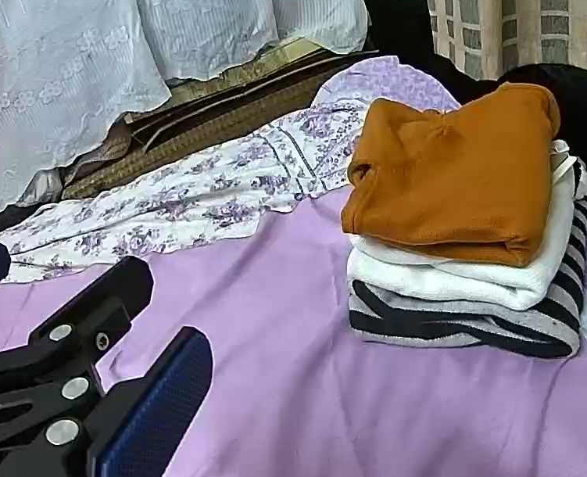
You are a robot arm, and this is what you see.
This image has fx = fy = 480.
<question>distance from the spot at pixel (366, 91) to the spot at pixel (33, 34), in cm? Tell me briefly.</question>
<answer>distance from the spot at pixel (366, 91) to the spot at pixel (33, 34) is roughly 66 cm</answer>
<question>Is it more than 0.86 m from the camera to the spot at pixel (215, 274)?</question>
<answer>No.</answer>
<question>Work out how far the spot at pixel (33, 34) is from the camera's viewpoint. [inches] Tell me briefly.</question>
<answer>Along the camera's viewing axis, the spot at pixel (33, 34) is 31 in out.</answer>
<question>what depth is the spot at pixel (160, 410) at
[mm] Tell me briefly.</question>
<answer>Looking through the camera, the spot at pixel (160, 410) is about 96 mm away.</answer>
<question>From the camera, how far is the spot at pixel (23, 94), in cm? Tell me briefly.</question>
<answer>The camera is separated from the spot at pixel (23, 94) by 82 cm.</answer>
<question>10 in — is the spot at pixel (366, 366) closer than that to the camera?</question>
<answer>No.</answer>
